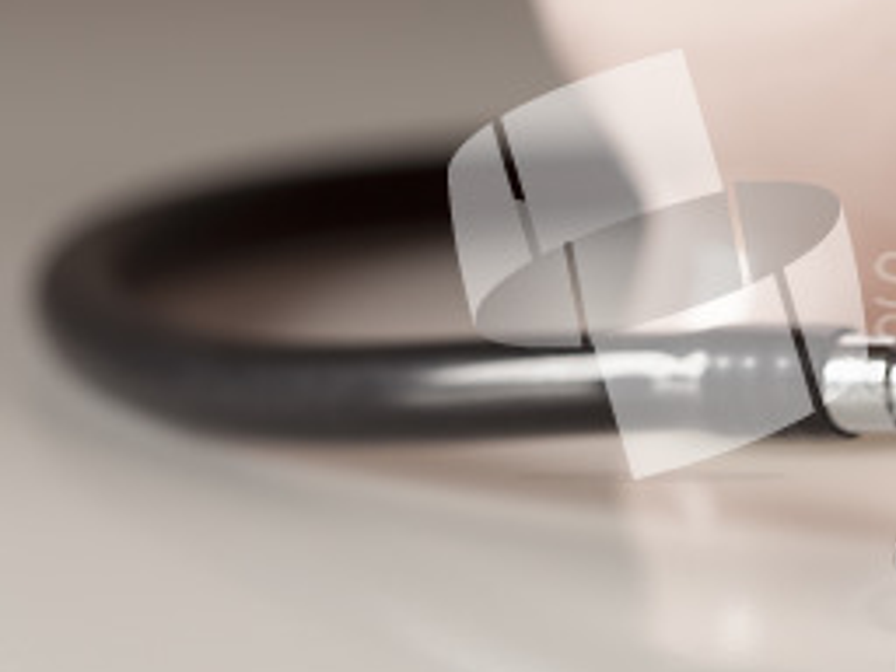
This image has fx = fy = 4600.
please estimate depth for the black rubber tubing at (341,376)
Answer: 40.0 centimeters
